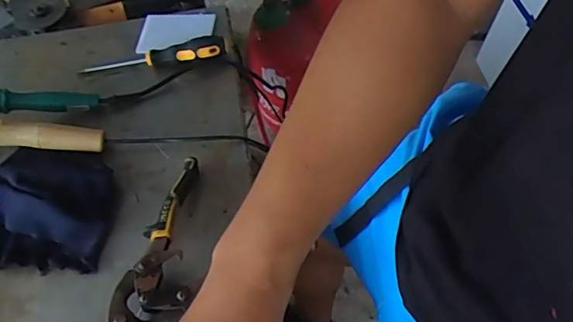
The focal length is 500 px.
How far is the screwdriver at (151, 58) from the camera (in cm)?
67.2
